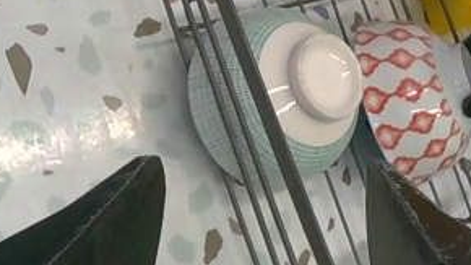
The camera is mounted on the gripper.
What's your best estimate of how long the patterned bowl at column 414, row 83 is? -> 0.100 metres
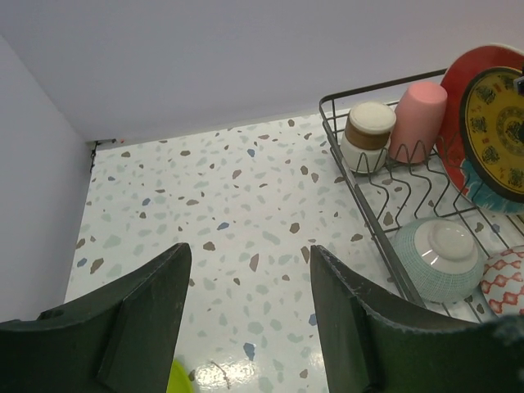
What's your best estimate of how long the pink cup is? -> 0.119 metres
